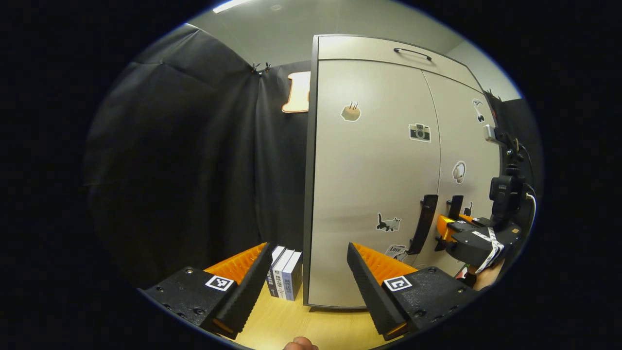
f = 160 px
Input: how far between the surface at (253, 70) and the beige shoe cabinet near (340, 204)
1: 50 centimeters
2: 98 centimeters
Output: 2
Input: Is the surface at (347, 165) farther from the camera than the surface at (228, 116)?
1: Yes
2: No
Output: 2
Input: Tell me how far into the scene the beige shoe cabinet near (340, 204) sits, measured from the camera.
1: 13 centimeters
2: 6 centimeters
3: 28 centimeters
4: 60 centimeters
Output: 3
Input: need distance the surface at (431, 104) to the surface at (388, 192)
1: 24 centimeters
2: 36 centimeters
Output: 1
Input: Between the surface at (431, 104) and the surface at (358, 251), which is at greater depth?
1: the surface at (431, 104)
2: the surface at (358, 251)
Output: 1
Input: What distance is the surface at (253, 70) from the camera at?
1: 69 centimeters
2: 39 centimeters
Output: 1
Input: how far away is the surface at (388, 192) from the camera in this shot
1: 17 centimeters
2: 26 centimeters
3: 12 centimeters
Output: 2
